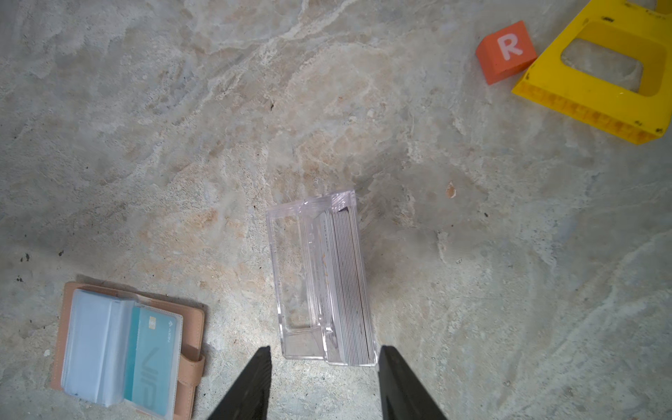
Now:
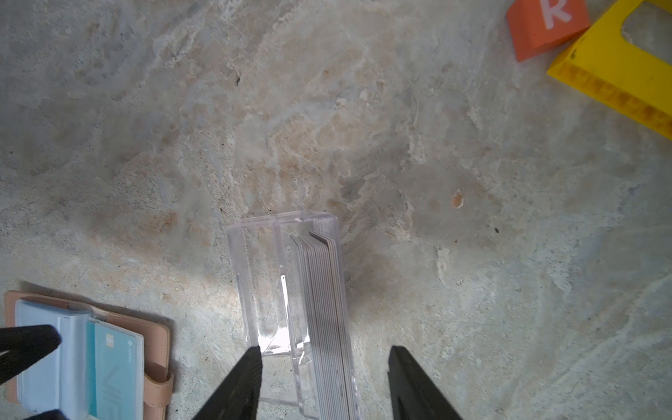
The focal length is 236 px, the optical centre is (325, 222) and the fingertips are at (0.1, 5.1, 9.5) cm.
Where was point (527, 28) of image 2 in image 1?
[491, 60]
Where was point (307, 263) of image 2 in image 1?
[333, 234]
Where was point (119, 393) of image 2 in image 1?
[156, 374]
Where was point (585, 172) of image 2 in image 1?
[553, 164]
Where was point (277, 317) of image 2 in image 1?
[300, 299]
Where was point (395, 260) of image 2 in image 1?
[401, 244]
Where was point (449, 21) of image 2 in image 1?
[433, 59]
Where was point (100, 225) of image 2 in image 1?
[152, 224]
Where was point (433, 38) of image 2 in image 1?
[422, 71]
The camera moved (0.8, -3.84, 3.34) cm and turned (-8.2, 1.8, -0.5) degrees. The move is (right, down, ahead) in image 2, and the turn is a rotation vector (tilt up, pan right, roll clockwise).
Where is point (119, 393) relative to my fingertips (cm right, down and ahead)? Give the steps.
Match in image 1: (156, 374)
Lens distortion: small
Without the rotation = (156, 374) rotated by (8.2, -1.8, 0.5) degrees = (157, 331)
Shift in y = 331 - 393 = -62 px
Pixels from centre = 331 - 222 = 109 px
Depth = (focal length * move down - pixels from centre * move ahead) / shift = (236 * (-3.84) - 109 * 3.34) / (-62) = (-906.24 - 364.06) / (-62) = -1270.3 / (-62) = 20.5 cm
Right of the camera: about -18.0 cm
Down from the camera: about 13.9 cm
From the fingertips = (right, down, depth) - fingertips = (-18.0, 13.9, 20.5) - (0.1, 5.1, 9.5) = (-18.1, 8.8, 11.0) cm
Between the fingers? no
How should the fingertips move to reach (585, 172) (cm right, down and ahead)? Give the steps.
Match in image 1: (553, 164)
Lens distortion: small
Without the rotation = (553, 164) rotated by (8.2, -1.8, 0.5) degrees = (550, 131)
Shift in y = 131 - 172 = -41 px
Pixels from centre = 131 - 222 = -91 px
Depth = (focal length * move down - pixels from centre * move ahead) / shift = (236 * (-3.84) - (-91) * 3.34) / (-41) = (-906.24 - (-303.94)) / (-41) = -602.3 / (-41) = 14.7 cm
Right of the camera = (x - centre x) * depth / focal length = (585 - 325) * 14.7 / 236 = 16.2 cm
Down from the camera = (y - centre y) * depth / focal length = (172 - 222) * 14.7 / 236 = -3.1 cm
From the fingertips = (right, down, depth) - fingertips = (16.2, -3.1, 14.7) - (0.1, 5.1, 9.5) = (16.1, -8.2, 5.2) cm
Between the fingers? no
